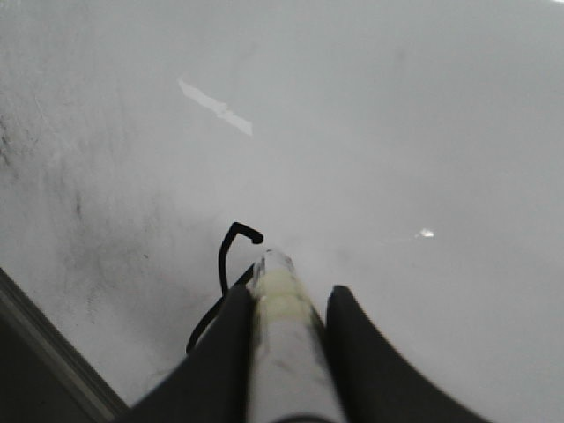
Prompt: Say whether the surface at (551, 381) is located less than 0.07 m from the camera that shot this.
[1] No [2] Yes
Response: 1

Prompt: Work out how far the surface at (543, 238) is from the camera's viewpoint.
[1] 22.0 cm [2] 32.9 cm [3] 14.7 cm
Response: 3

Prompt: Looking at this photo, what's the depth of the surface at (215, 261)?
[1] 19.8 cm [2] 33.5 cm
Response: 1

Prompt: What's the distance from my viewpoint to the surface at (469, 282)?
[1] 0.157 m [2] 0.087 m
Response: 1

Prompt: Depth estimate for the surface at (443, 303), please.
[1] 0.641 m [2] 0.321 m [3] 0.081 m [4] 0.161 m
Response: 4

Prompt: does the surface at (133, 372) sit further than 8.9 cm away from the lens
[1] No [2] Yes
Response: 2

